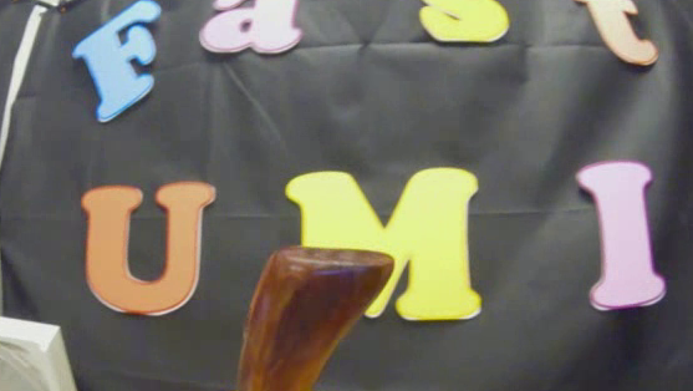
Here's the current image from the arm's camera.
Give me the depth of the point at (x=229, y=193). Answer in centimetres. Close to 75.2 centimetres.
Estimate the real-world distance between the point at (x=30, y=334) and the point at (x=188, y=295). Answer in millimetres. My estimate is 436 millimetres.
